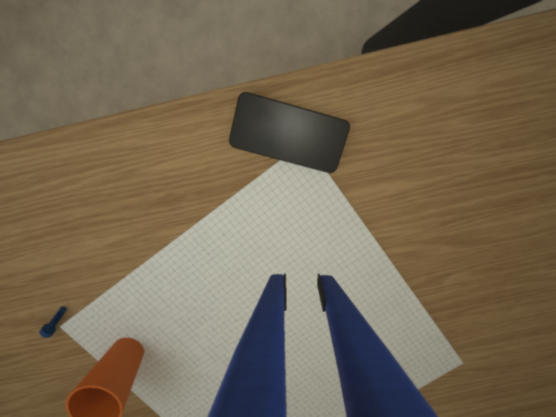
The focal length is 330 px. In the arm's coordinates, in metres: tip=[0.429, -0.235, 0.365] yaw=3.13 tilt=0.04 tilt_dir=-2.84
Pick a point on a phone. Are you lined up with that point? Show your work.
Phone: pixel (287, 133)
Spot straight below the gripper: (278, 165)
Error right in the image ≈ 0.010 m
Error up in the image ≈ 0.042 m
Image right, in the arm's axes = (cos(yaw), sin(yaw)) = (cos(3.13), sin(3.13)) = (-1.000, 0.012)
Image up, in the arm's axes = (-sin(yaw), cos(yaw)) = (-0.012, -1.000)
Move = error right × image right + error up × image up = 0.010 × (-1.000, 0.012) + 0.042 × (-0.012, -1.000) = (-0.011, -0.042) m
Goal = tip + move = (0.429, -0.235) + (-0.011, -0.042) = (0.418, -0.277) m
Length of the move = √((-0.011)² + (-0.042)²) = 0.043 m
Lined up (within 0.02 m)? 0.043 ≥ 0.02, so no
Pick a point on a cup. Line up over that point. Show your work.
Cup: pixel (109, 379)
Spot straight below the gripper: (278, 165)
Error right in the image ≈ -0.211 m
Error up in the image ≈ -0.263 m
Image right, in the arm's axes = (cos(yaw), sin(yaw)) = (cos(3.13), sin(3.13)) = (-1.000, 0.012)
Image up, in the arm's axes = (-sin(yaw), cos(yaw)) = (-0.012, -1.000)
Move = error right × image right + error up × image up = -0.211 × (-1.000, 0.012) + (-0.263) × (-0.012, -1.000) = (0.214, 0.260) m
Goal = tip + move = (0.429, -0.235) + (0.214, 0.260) = (0.643, 0.025) m
Length of the move = √(0.214² + 0.260²) = 0.337 m
Lined up to begin with (within 0.02 m)? 0.337 ≥ 0.02, so no
